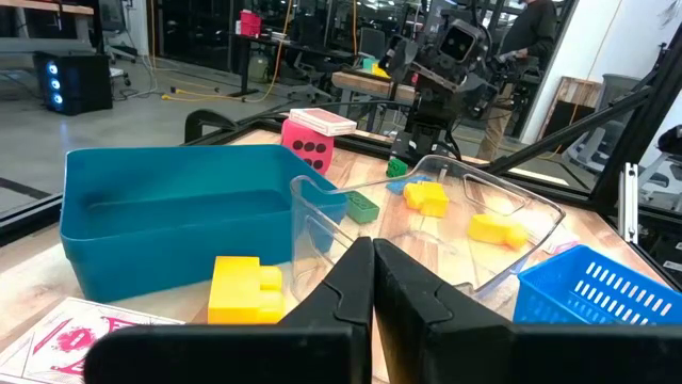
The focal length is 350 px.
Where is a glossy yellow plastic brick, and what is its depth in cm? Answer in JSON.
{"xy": [245, 299], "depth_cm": 26.9}
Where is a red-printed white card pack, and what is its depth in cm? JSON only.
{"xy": [44, 358], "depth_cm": 21.0}
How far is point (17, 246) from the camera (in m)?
0.316
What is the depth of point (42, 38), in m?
3.010
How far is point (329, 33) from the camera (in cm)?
401.5
